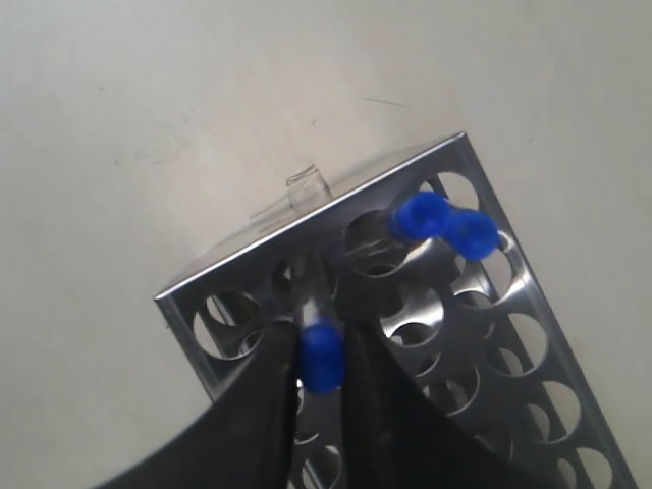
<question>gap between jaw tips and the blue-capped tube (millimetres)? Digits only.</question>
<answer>7</answer>
